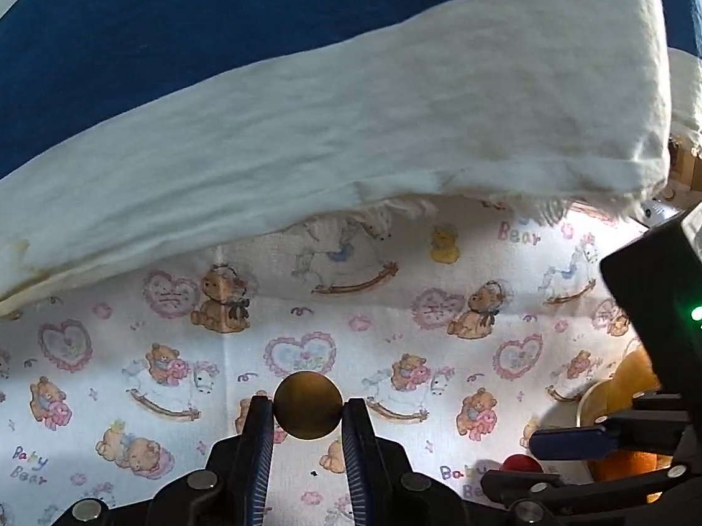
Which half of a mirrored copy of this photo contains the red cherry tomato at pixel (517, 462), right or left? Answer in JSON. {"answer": "left"}
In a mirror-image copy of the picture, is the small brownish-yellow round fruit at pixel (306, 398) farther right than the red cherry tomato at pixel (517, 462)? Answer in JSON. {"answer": "yes"}
